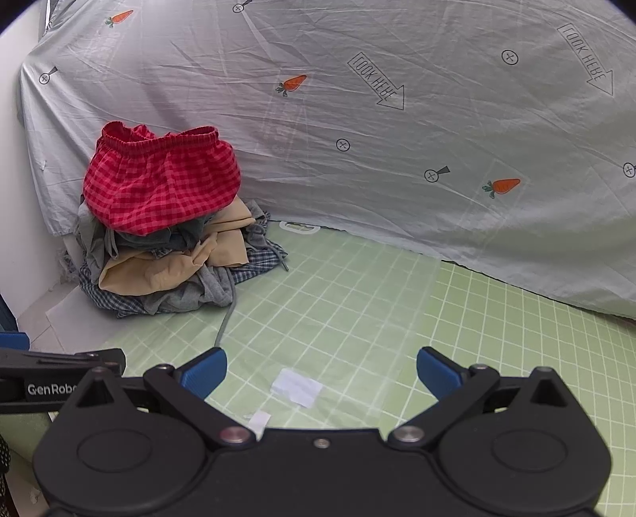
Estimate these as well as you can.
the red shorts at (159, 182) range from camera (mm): 372
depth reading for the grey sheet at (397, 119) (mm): 491
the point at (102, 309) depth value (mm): 454
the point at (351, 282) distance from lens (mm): 515
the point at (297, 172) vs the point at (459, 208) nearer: point at (459, 208)
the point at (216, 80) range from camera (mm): 527
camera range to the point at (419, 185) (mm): 545
